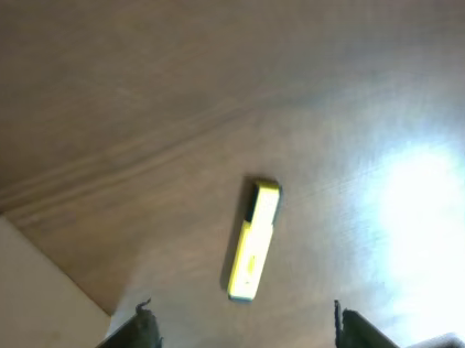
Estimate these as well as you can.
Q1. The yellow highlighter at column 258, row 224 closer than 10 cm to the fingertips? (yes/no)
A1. No

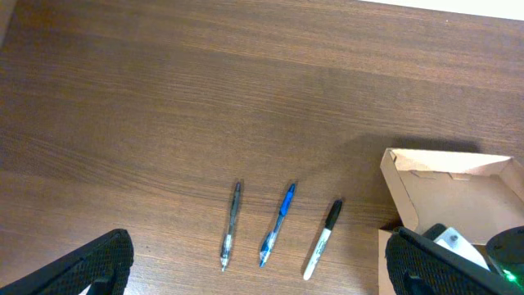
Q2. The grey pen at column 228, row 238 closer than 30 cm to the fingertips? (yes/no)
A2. No

